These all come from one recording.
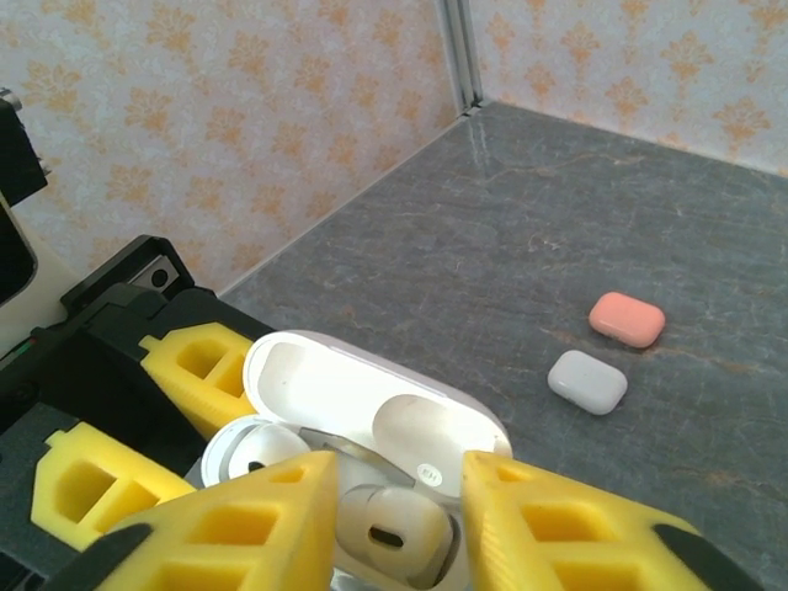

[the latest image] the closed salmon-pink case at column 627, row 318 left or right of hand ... right
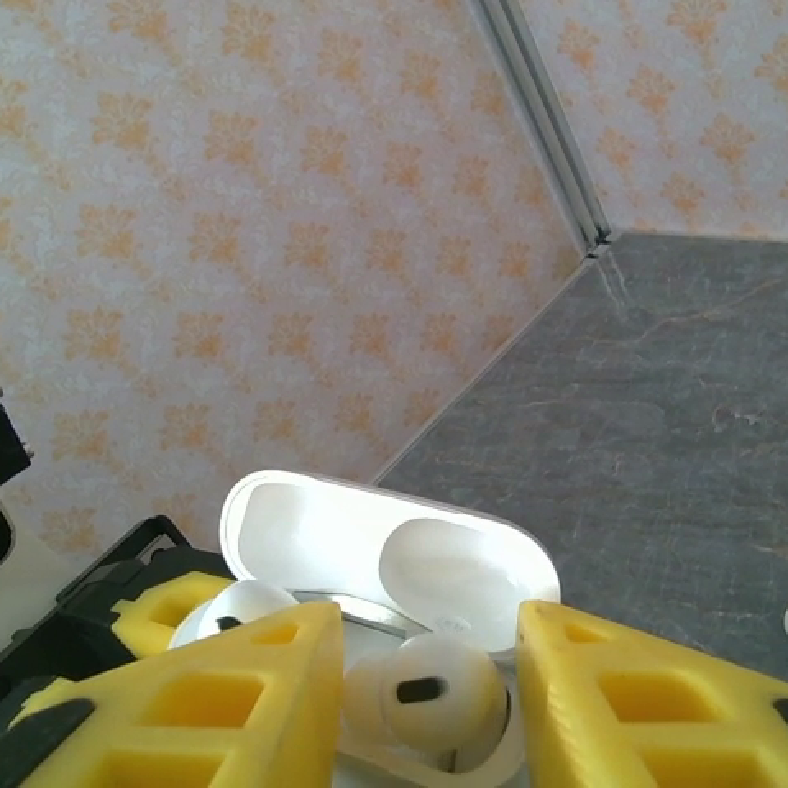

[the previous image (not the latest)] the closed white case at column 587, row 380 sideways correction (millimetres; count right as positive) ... +158
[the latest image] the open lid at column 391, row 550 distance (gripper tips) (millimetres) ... 20
